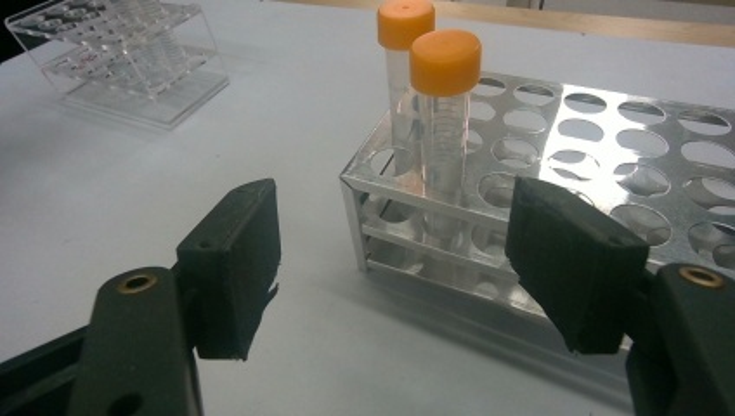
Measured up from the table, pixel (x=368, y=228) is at 4.1 cm.
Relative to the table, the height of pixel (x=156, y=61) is 3.6 cm.
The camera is 18.2 cm above the table.
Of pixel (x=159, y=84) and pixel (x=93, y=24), pixel (x=93, y=24) is higher.
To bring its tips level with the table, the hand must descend 9.3 cm.
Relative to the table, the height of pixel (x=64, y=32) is 6.8 cm.
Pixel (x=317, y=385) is 0.0 cm above the table.
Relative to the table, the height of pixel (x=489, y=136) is 7.4 cm.
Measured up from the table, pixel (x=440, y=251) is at 4.0 cm.
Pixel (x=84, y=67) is 3.1 cm above the table.
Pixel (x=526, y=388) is 0.0 cm above the table.
